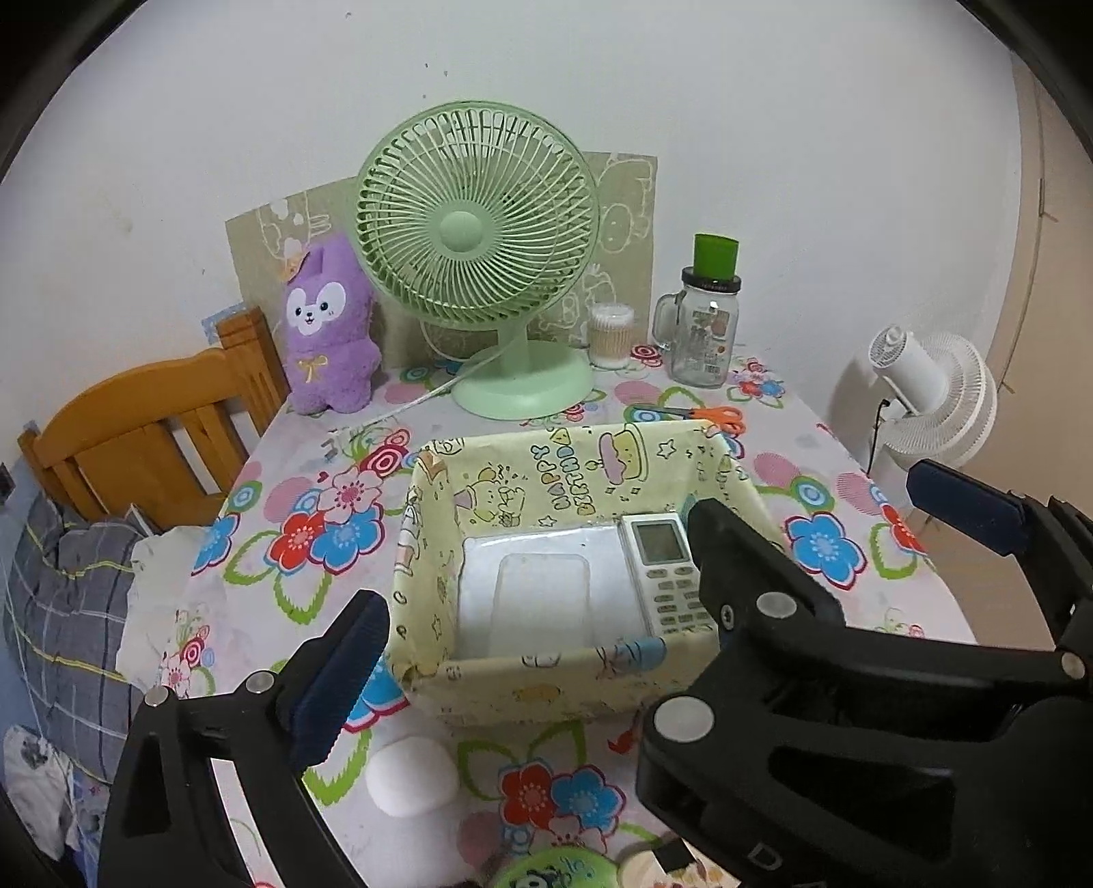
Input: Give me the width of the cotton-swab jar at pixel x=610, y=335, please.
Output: 5.7 cm.
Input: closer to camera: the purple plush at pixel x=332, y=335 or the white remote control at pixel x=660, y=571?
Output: The white remote control.
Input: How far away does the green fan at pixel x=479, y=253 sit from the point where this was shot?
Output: 29.5 cm.
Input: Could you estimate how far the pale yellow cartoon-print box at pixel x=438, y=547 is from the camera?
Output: 24.0 cm.
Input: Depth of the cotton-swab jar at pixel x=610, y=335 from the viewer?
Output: 50.0 cm.
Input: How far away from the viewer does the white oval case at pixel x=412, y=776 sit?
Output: 17.7 cm.
